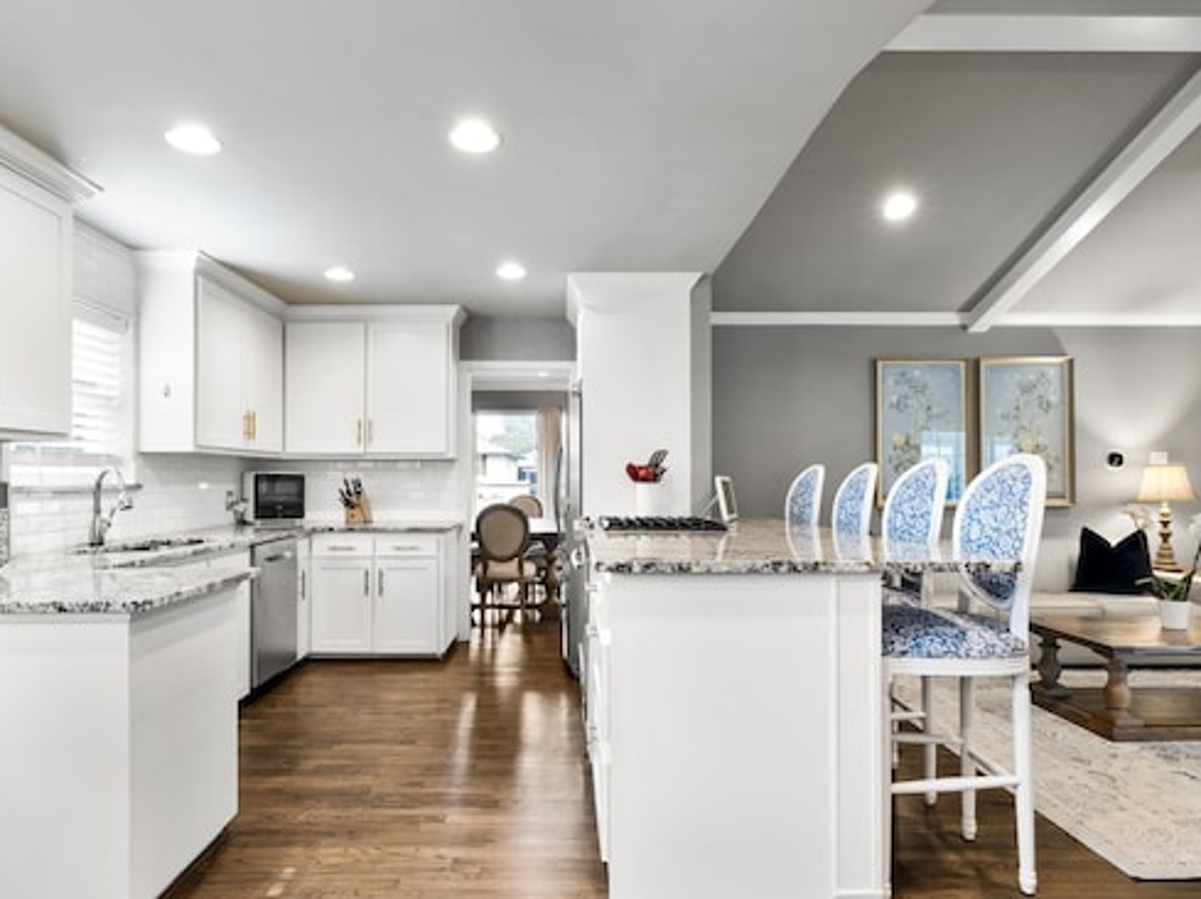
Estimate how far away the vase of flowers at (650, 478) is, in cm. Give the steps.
Opposite edges: (658, 449), (651, 517)
Actual size ≈ 35.2 cm
Apparent size = sqrt((658 - 651)^2 + (517 - 449)^2) = 68 px
Focal length ≈ 790 px
Depth = focal length * actual size / apparent size = 790 * 35.2 / 68 = 408.9 cm
